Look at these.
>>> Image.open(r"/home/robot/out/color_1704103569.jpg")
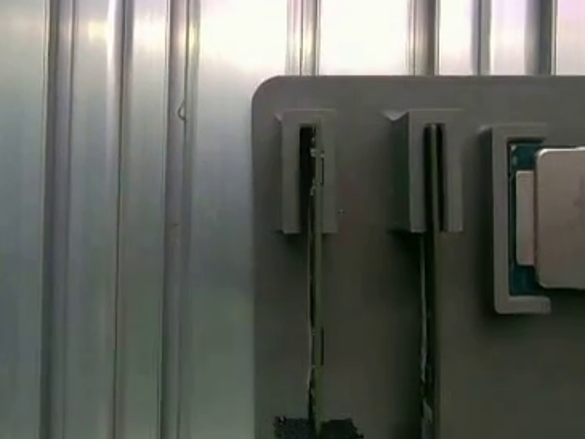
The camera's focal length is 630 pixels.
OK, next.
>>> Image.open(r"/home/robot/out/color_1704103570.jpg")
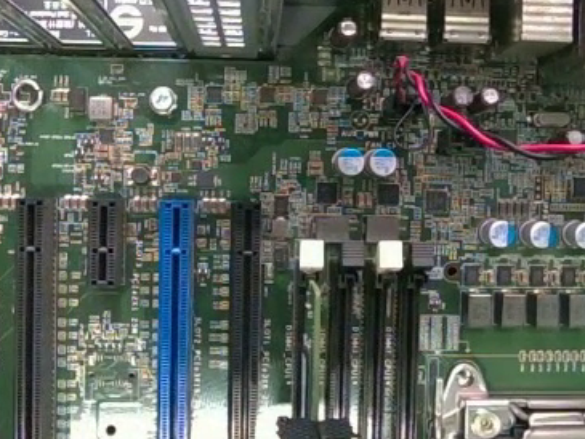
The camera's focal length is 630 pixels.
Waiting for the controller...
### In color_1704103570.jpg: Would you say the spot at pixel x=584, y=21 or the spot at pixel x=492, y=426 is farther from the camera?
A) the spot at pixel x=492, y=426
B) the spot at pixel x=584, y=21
A)

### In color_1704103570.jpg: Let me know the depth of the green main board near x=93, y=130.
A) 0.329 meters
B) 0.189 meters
B)

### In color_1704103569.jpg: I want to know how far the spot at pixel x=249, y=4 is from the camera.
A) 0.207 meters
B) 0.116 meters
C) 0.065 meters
A)

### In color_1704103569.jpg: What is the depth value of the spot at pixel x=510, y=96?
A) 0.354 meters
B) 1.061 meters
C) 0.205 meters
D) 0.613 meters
C)

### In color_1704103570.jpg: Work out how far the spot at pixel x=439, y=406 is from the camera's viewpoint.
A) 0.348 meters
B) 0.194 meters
B)

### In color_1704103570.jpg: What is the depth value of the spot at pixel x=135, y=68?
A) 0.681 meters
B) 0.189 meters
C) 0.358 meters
B)

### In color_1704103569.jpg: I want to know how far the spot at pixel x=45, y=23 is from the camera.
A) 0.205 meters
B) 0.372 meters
A)

